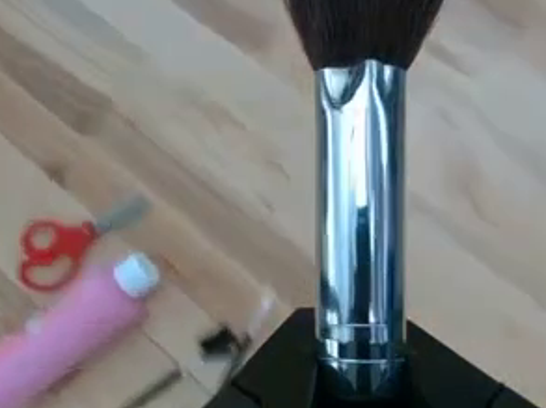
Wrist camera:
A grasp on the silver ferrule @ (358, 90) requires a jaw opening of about 0.5 inches.
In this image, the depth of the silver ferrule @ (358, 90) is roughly 3.3 inches.
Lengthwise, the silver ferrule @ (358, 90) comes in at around 1.8 inches.
